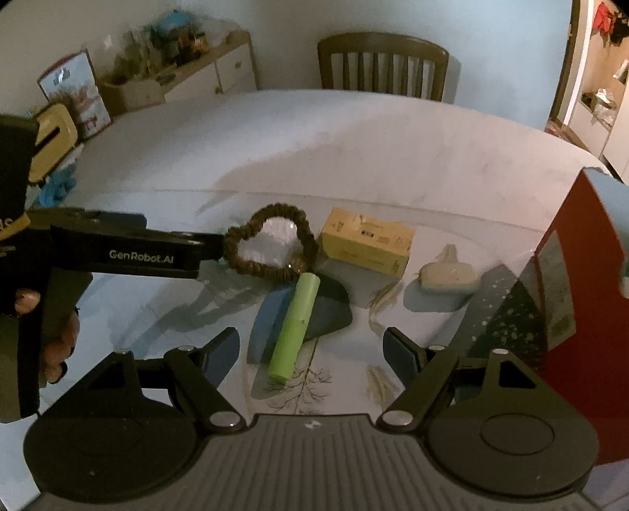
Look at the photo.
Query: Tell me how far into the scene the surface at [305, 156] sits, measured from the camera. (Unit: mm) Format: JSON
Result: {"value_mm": 343}
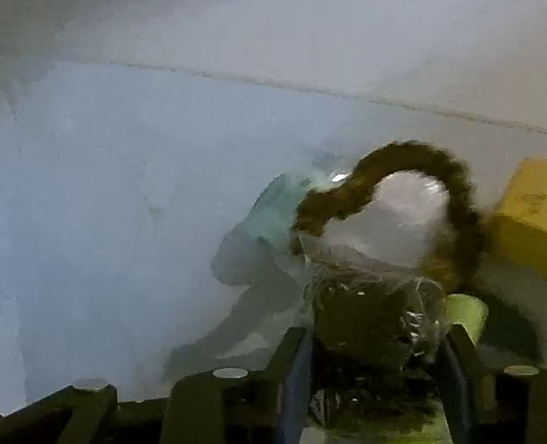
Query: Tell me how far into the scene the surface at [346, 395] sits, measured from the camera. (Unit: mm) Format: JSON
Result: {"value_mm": 133}
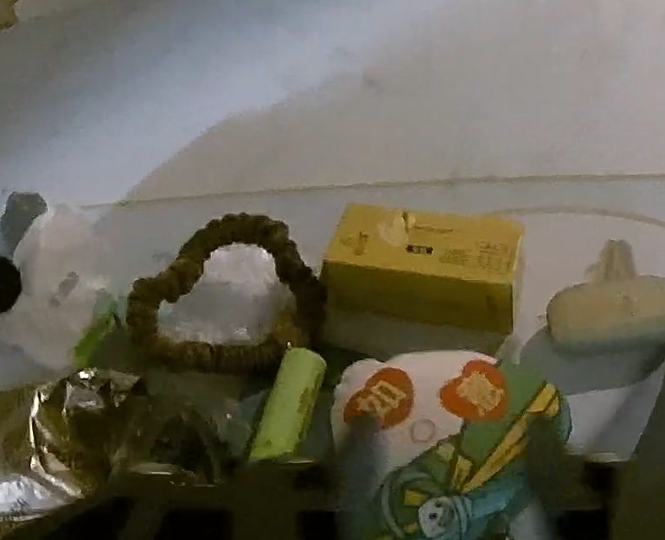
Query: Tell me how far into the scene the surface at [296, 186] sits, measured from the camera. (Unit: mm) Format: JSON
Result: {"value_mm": 319}
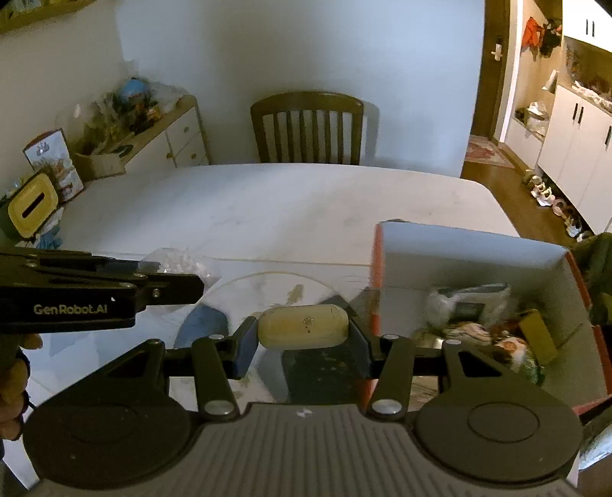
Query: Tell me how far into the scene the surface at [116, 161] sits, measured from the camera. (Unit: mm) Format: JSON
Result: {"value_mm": 695}
